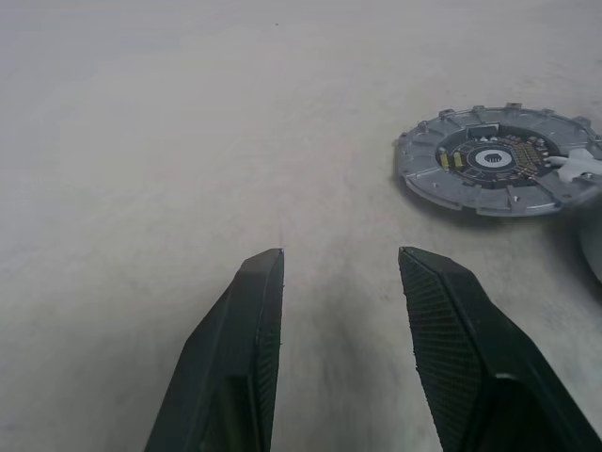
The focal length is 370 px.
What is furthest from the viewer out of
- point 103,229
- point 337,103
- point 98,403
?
point 337,103

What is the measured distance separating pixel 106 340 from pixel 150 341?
0.015 metres

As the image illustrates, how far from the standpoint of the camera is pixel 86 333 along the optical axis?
0.400 feet

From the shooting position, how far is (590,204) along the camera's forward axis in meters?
0.129

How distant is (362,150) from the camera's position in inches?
7.24

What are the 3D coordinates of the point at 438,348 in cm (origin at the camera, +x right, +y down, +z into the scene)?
(3.0, 2.7, 7.8)

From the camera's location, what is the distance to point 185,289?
0.132 m

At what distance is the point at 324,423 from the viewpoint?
0.096 m

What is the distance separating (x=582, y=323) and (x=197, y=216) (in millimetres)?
144

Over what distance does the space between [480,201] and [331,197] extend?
59 millimetres

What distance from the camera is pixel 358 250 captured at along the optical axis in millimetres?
138

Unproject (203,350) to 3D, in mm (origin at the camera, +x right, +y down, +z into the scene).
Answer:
(-17, 22, 65)

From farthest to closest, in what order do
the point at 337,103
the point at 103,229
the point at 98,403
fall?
the point at 337,103 > the point at 103,229 > the point at 98,403

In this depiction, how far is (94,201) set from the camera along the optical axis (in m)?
0.167

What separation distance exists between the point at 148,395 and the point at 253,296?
5.8 centimetres

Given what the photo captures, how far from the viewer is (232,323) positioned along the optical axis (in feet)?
0.224

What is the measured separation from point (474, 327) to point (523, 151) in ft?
0.398

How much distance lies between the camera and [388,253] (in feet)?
0.449

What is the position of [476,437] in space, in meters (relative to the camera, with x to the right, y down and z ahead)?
(0.032, 0.038, 0.065)

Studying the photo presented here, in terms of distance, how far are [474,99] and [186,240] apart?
182mm

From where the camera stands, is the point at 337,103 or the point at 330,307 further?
the point at 337,103

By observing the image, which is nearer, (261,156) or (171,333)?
(171,333)

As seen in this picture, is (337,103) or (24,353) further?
(337,103)
